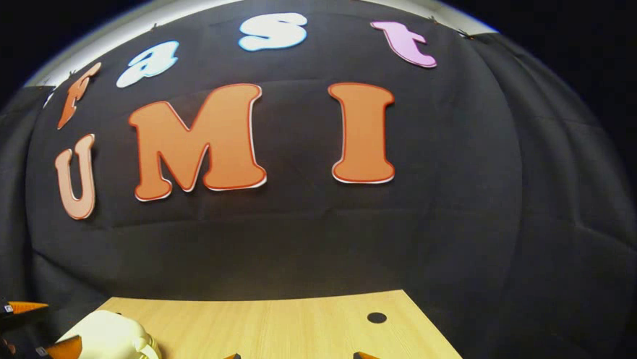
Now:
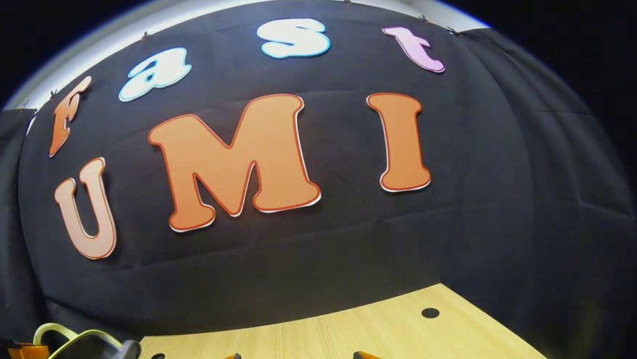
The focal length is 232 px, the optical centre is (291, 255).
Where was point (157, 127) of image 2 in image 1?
[138, 110]
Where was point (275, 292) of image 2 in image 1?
[220, 269]
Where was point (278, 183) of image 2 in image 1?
[227, 165]
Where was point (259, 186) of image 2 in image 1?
[210, 166]
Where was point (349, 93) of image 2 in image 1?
[313, 83]
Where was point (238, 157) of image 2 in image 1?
[195, 139]
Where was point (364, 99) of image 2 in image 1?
[326, 88]
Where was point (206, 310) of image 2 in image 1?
[160, 278]
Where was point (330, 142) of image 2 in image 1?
[283, 129]
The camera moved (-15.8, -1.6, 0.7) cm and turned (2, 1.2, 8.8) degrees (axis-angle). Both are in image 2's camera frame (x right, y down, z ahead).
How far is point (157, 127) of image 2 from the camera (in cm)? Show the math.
In image 1: (138, 110)
Lens distortion: too large to triangulate
Depth ≈ 38.5 cm
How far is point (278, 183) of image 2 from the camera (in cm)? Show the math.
In image 1: (227, 165)
Lens distortion: too large to triangulate
Depth ≈ 48.0 cm
